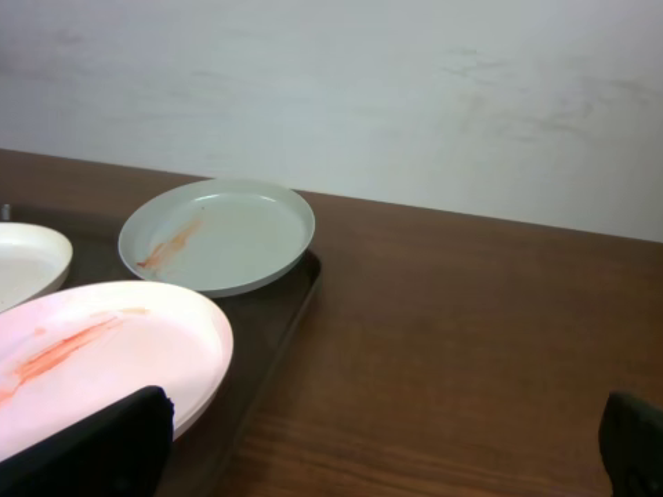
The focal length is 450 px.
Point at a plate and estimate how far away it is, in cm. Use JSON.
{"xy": [217, 235], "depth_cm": 50.0}
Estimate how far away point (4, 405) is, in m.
0.288
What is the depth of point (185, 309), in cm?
37.1
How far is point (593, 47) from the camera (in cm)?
51.2
